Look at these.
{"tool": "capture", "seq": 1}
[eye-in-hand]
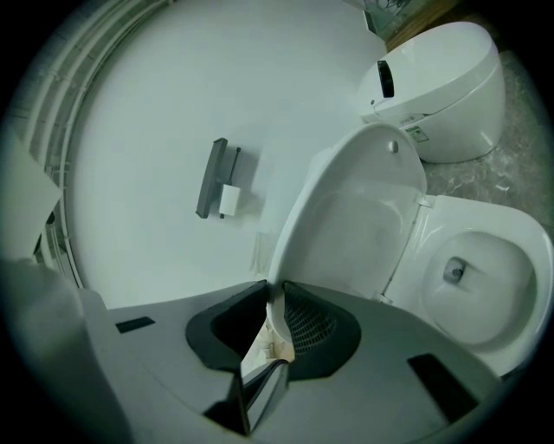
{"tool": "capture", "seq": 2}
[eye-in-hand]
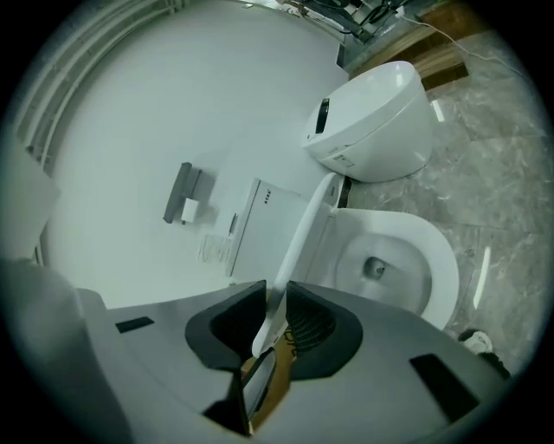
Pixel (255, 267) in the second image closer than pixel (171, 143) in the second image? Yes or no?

Yes.

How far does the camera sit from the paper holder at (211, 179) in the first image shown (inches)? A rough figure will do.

Approx. 16 inches.

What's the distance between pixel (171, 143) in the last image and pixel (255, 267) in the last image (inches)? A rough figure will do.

Approx. 29 inches.

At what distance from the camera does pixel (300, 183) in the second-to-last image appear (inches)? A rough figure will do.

Approx. 21 inches.

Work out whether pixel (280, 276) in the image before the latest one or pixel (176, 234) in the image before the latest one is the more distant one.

Pixel (176, 234) in the image before the latest one.

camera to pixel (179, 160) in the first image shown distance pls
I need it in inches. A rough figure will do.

Approx. 17 inches.

